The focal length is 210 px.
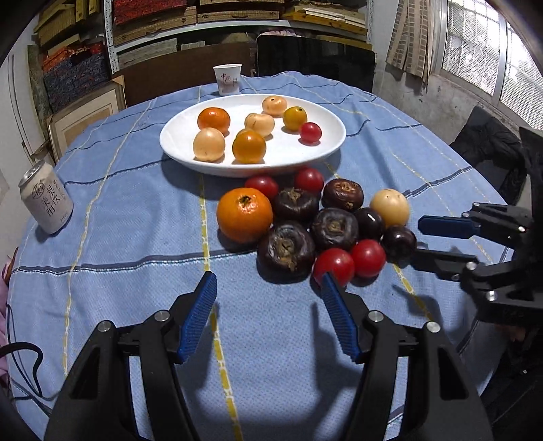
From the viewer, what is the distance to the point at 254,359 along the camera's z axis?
0.113 meters

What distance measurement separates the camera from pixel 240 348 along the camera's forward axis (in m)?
0.118

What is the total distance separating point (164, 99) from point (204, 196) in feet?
1.609

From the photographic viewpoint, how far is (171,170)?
24.3 cm

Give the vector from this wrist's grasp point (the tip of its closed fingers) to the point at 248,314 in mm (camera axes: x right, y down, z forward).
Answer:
(-13, 28, 4)

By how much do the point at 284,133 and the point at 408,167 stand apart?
0.655 feet

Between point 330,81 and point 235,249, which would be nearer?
point 235,249

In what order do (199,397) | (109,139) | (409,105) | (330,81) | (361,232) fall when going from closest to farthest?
(199,397) → (361,232) → (109,139) → (330,81) → (409,105)

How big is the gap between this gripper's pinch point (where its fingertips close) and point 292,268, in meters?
0.021

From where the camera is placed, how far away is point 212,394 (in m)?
0.095

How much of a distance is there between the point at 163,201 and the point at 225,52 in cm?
129.9

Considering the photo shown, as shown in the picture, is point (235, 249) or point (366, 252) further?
point (235, 249)

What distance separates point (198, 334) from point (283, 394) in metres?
0.071

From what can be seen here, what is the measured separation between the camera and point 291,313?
0.135 meters

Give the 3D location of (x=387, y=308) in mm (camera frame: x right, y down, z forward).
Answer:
(91, 65, 132)

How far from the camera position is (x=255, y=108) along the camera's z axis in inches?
13.50

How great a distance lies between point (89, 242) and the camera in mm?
165

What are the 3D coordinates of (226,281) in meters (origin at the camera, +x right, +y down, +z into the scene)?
(-0.032, 0.043, 0.151)

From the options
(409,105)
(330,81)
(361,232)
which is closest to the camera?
(361,232)

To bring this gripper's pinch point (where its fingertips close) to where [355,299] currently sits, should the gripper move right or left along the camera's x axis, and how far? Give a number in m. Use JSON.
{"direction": "right", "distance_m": 0.042}

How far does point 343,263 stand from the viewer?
0.427 feet

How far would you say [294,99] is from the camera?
0.328 m

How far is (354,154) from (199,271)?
0.255 meters

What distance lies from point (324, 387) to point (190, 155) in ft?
0.897

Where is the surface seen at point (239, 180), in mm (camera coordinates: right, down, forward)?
(-33, -48, 226)

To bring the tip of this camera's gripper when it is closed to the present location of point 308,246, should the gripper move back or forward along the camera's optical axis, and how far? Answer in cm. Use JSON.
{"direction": "forward", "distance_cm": 1.9}
